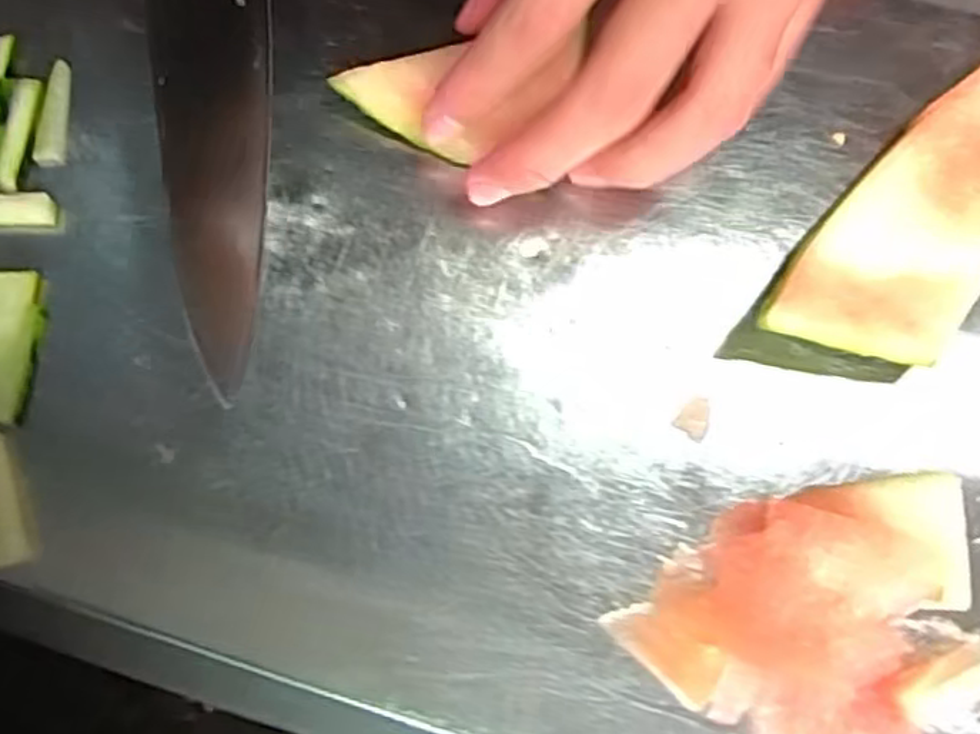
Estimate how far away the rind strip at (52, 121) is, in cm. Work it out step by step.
Edges: (62, 59), (47, 169)
Physical size ≈ 3.5 cm
Size in the image = √((62 − 47)² + (169 − 59)²) = 111 px
Focal length ≈ 840 px
Depth = focal length × physical size / size in the image = 840 × 3.5 / 111 = 26.5 cm
